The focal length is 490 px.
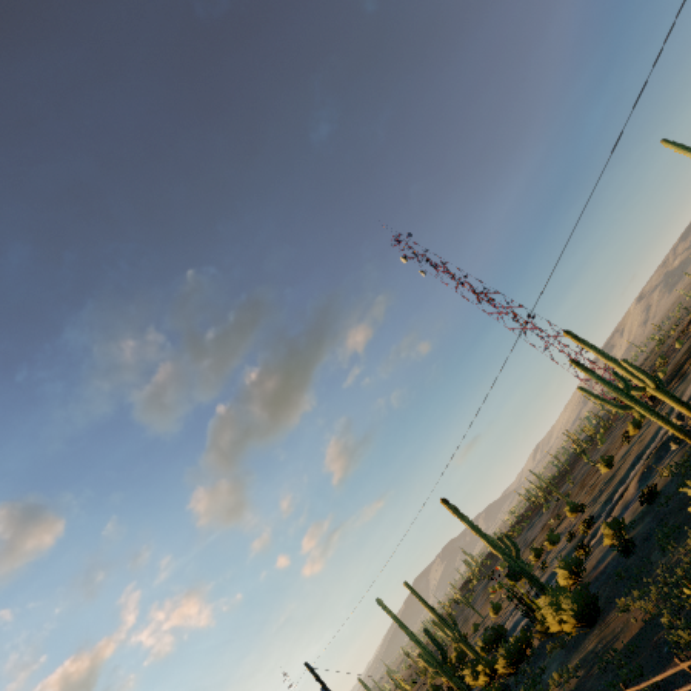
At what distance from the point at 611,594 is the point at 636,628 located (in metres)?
5.69

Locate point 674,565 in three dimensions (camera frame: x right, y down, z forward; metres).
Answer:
(12.53, 8.24, 17.77)

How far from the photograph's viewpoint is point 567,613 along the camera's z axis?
23.0 m

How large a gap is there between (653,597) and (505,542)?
48.0ft

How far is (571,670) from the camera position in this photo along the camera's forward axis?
20.1m

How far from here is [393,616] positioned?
34828 mm

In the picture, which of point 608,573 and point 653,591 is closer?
point 653,591

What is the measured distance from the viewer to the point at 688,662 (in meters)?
10.0

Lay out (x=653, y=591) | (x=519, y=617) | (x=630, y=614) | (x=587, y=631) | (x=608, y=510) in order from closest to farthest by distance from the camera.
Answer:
1. (x=653, y=591)
2. (x=630, y=614)
3. (x=587, y=631)
4. (x=608, y=510)
5. (x=519, y=617)

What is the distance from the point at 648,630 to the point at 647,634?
255 millimetres

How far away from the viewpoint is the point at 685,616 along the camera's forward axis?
14.2 metres

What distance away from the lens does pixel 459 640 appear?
42580 mm

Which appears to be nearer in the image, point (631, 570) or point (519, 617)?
point (631, 570)

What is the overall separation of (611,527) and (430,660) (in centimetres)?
1467

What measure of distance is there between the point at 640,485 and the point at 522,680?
1564 centimetres

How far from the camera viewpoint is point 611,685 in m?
15.2

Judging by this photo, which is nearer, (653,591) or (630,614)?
(653,591)

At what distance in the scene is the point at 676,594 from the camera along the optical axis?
1550cm

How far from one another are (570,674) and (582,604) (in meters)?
2.99

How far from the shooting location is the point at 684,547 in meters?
18.0

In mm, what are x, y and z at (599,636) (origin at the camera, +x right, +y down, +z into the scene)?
(10749, 12034, 20253)

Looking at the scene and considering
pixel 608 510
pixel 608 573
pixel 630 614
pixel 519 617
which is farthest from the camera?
pixel 519 617

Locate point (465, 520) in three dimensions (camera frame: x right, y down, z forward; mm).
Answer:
(7994, 11099, 31685)
